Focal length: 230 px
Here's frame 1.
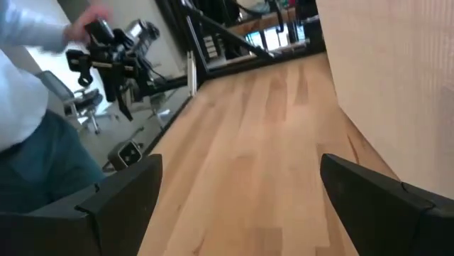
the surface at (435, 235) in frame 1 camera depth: 5.6 cm
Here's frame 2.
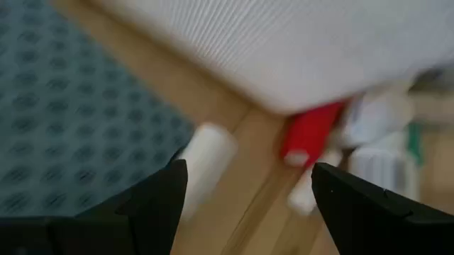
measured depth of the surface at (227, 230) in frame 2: 19.7 cm
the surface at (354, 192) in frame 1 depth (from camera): 8.4 cm
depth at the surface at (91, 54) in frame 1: 54.1 cm
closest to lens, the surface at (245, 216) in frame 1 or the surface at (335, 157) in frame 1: The surface at (335, 157) in frame 1
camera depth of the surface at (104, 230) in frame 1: 6.3 cm
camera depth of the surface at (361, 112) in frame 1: 28.7 cm
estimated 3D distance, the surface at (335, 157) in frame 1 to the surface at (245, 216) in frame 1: 18.6 cm
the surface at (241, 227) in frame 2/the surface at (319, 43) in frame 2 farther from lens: The surface at (241, 227) in frame 2
